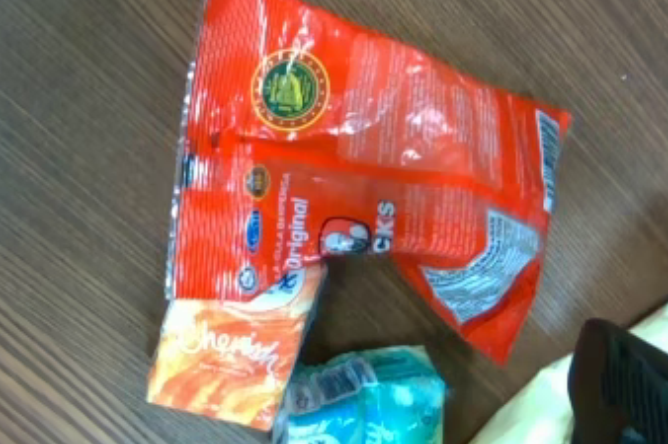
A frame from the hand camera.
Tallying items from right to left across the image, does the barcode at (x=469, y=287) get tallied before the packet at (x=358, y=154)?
yes

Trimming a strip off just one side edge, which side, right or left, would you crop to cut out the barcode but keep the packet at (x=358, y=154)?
right

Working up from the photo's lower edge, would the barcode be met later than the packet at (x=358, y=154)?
no

